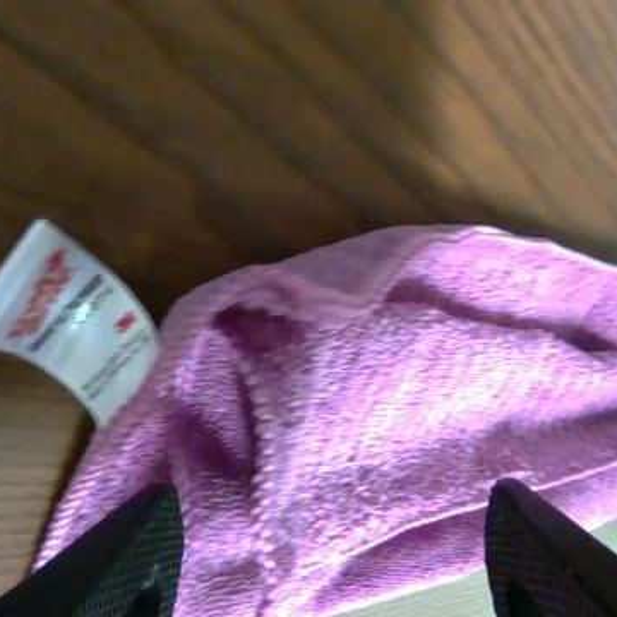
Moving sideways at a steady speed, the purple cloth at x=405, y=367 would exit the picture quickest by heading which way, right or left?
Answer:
right
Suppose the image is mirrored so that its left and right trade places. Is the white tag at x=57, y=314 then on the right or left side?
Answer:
right
